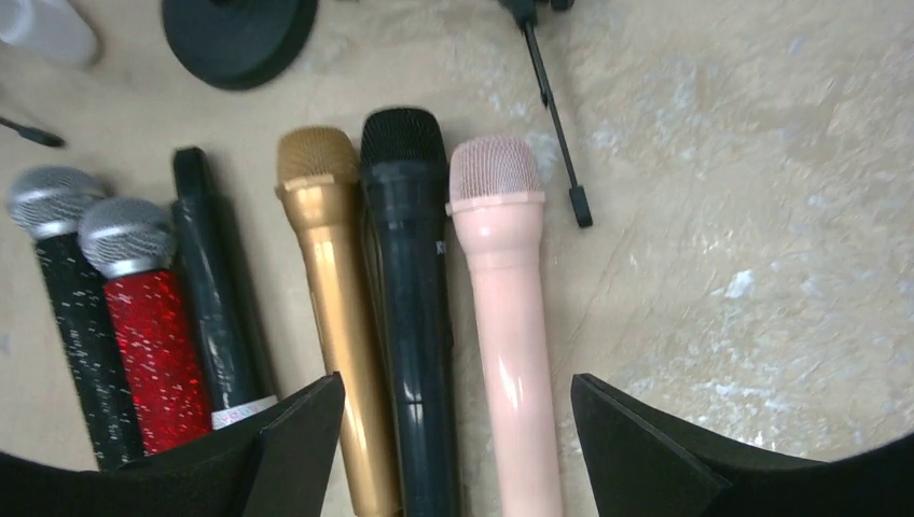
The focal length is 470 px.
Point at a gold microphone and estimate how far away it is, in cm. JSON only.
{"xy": [318, 193], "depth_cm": 24.2}
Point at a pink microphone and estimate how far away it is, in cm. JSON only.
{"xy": [496, 189], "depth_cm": 21.4}
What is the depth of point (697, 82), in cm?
23.3
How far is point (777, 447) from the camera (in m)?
0.224
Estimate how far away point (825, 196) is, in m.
0.219
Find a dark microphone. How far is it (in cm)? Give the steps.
Pixel: (55, 193)
Edge pixels: (43, 167), (143, 448)
Apparent size = sqrt((143 - 43)^2 + (448 - 167)^2) = 298 px
Actual size ≈ 19.0 cm
Distance from the camera = focal length * actual size / apparent size = 470 * 19.0 / 298 = 30.0 cm
